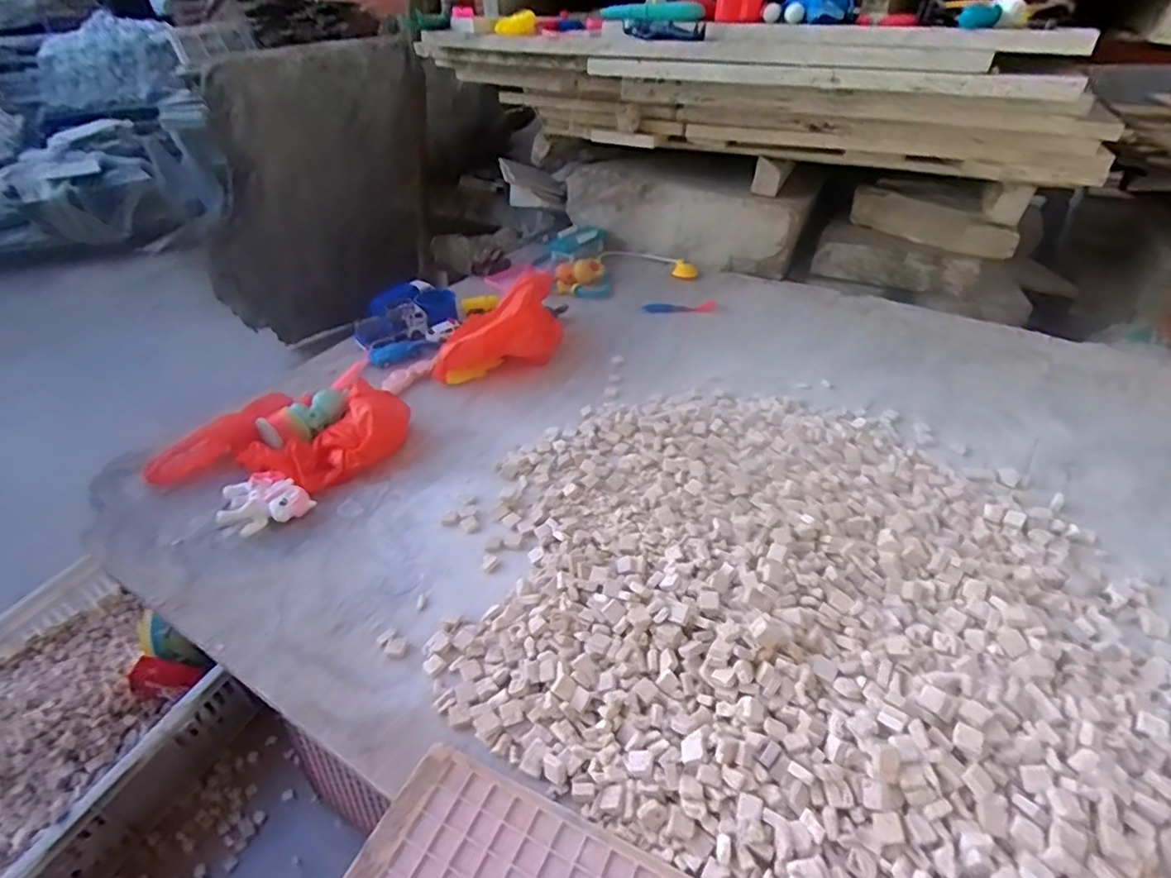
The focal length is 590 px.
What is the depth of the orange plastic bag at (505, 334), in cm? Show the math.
Edges: (432, 375), (552, 277)
Physical span ~ 21.6 cm
Span in pixels = sqrt((552 - 432)**2 + (375 - 277)**2) = 155 px
Depth = focal length * physical span / span in pixels = 590 * 21.6 / 155 = 82.2 cm
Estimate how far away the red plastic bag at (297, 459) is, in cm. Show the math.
Edges: (142, 470), (410, 425)
Physical span ~ 31.4 cm
Span in pixels = sqrt((410 - 142)**2 + (470 - 425)**2) = 272 px
Depth = focal length * physical span / span in pixels = 590 * 31.4 / 272 = 68.1 cm
